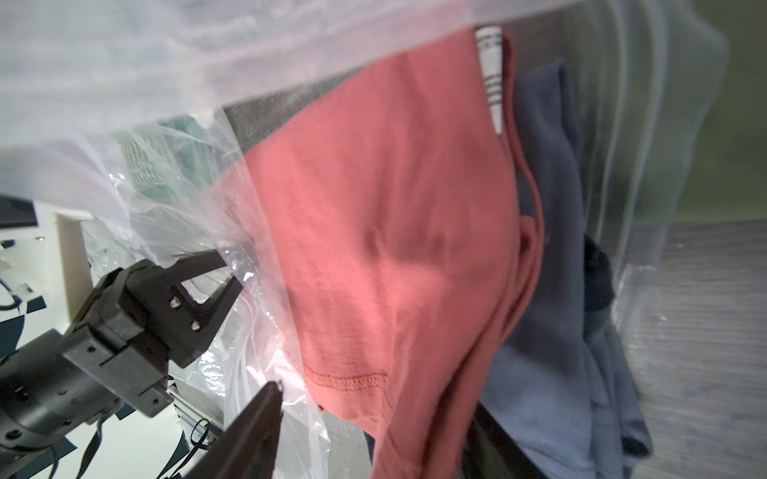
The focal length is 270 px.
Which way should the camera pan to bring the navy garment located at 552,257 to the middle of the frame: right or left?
Right.
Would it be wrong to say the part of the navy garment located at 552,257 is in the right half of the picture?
No.
